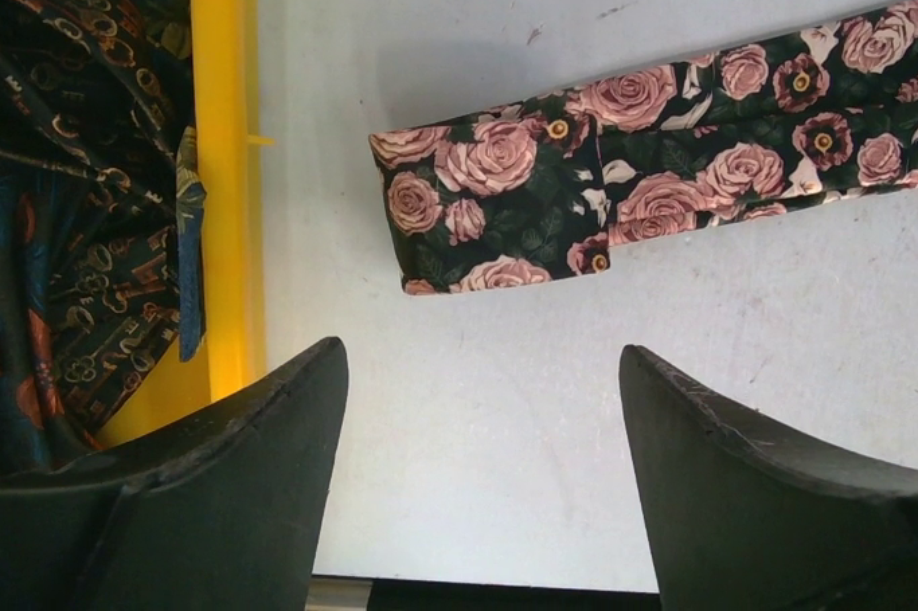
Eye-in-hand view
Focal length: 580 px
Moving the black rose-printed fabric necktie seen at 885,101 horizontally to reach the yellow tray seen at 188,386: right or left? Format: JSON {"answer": "left"}
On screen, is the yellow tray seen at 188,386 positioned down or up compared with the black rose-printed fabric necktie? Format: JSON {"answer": "down"}
